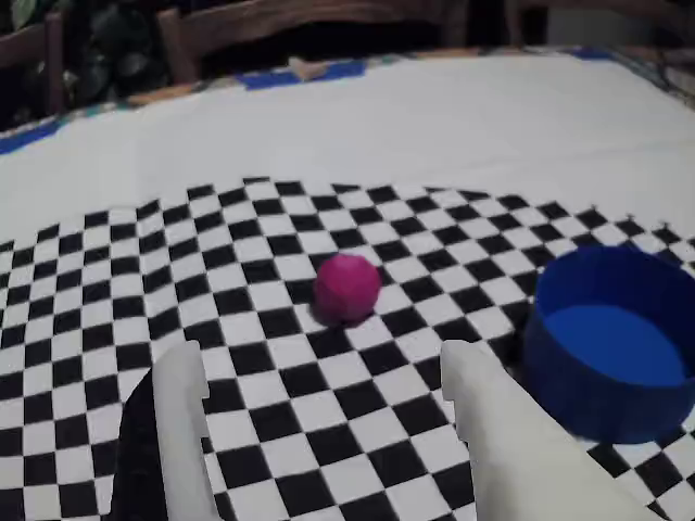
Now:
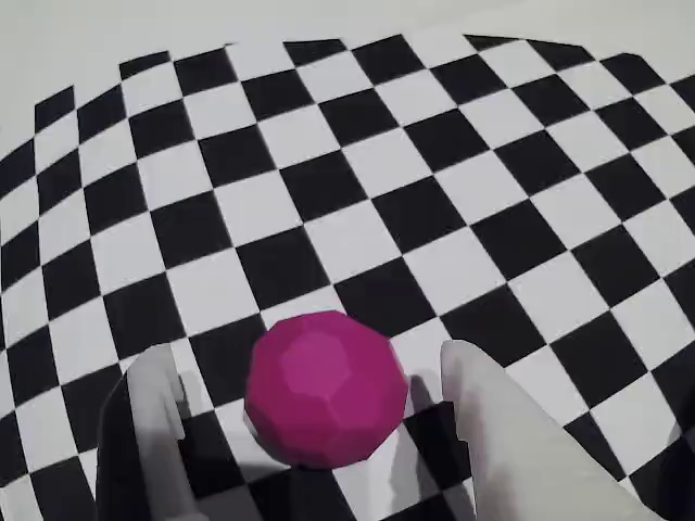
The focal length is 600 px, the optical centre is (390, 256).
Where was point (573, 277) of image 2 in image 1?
[462, 273]
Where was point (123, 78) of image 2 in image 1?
[245, 184]
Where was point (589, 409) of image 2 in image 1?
[466, 315]
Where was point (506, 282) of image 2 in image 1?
[430, 274]
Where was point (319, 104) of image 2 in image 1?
[349, 210]
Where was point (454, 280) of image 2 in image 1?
[406, 272]
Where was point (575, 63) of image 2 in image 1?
[480, 199]
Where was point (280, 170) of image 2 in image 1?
[328, 231]
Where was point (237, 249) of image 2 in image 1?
[308, 255]
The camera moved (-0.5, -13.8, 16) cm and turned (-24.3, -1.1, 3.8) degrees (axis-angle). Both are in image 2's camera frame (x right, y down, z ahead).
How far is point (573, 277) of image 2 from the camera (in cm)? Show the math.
Match in image 1: (462, 273)
Lens distortion: too large to triangulate
Depth ≈ 15.1 cm
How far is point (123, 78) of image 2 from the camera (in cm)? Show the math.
Match in image 1: (245, 184)
Lens distortion: too large to triangulate
Depth ≈ 18.5 cm
